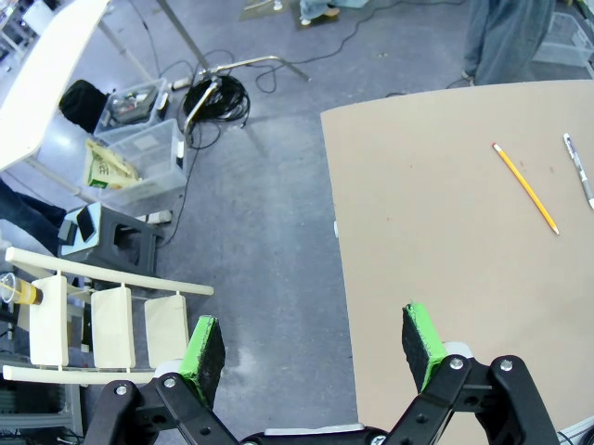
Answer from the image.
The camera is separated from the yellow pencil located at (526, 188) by 0.44 m.
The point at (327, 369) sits 1.24 m from the camera.
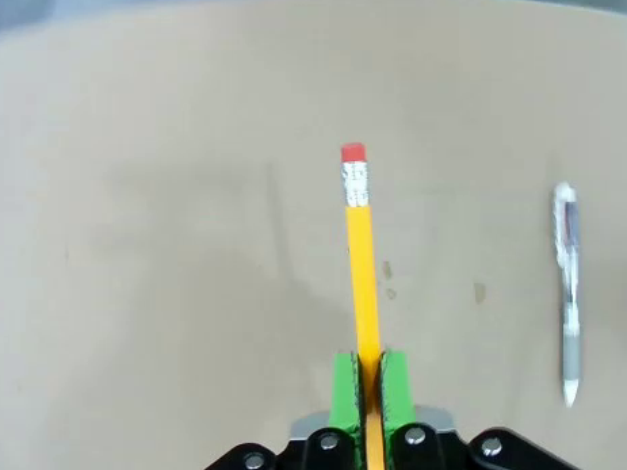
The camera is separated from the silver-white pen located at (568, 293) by 0.28 m.
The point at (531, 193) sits 0.28 m from the camera.
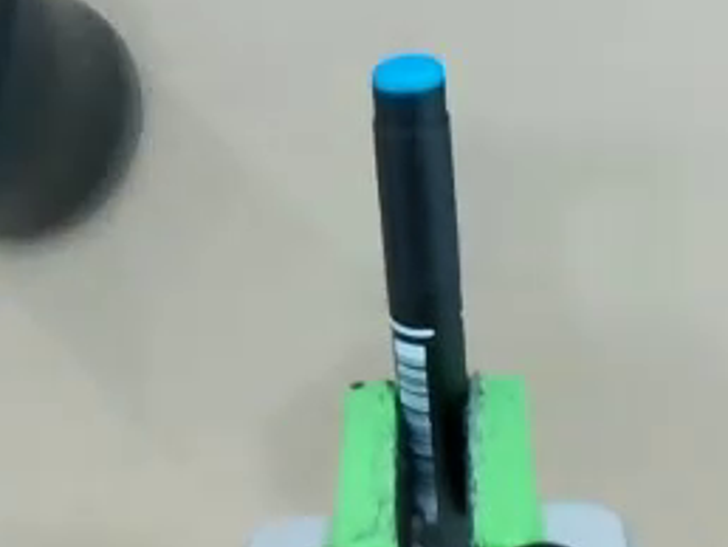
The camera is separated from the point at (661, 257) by 0.30 m.
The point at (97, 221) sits 0.31 m from the camera.
